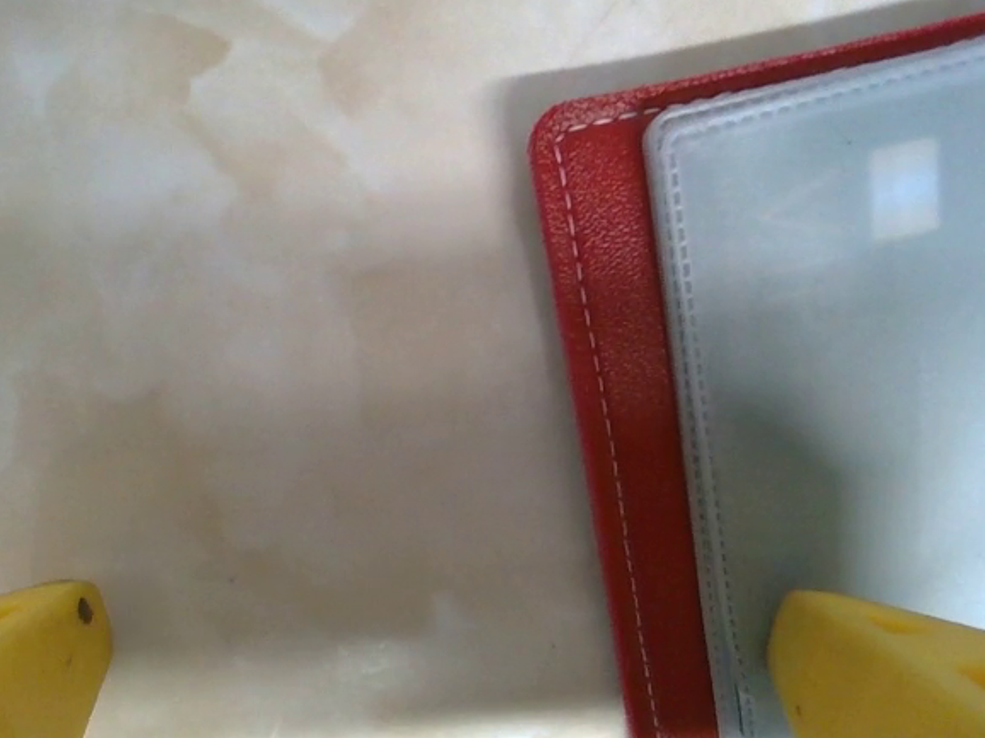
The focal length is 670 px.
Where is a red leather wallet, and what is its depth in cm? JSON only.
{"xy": [588, 140], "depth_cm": 8.5}
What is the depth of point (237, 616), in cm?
9.7
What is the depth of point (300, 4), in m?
0.083
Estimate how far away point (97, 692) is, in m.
0.092
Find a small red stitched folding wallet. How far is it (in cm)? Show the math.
Pixel: (682, 404)
Edges: (584, 447), (973, 379)
Size in the image = √((973 − 584)² + (447 − 379)²) = 395 px
Actual size ≈ 5.3 cm
Distance = focal length × actual size / size in the image = 670 × 5.3 / 395 = 9.0 cm
